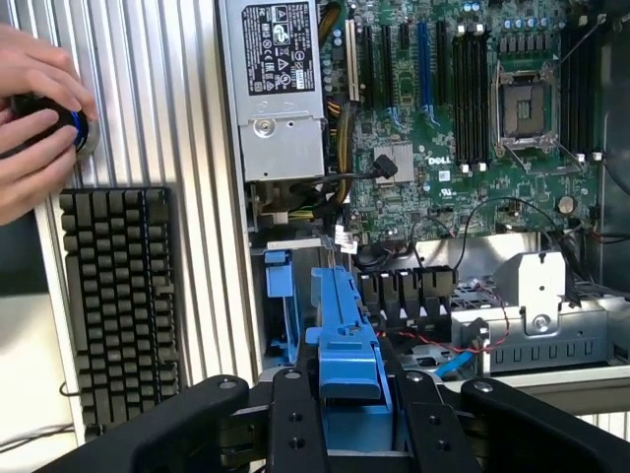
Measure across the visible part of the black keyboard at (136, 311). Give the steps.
Physical size ≈ 12.2 cm
Opposite edges: (71, 315), (172, 309)
Size in the image = √((172 − 71)² + (315 − 309)²) = 101 px
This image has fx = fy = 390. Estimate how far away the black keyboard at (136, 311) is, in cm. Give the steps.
Depth = focal length × physical size / size in the image = 390 × 12.2 / 101 = 47.1 cm
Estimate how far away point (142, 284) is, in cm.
45.0
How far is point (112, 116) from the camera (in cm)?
46.1
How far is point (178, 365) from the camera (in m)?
0.48
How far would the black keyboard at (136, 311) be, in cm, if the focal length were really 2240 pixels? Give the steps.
Depth = focal length × physical size / size in the image = 2240 × 12.2 / 101 = 270.6 cm
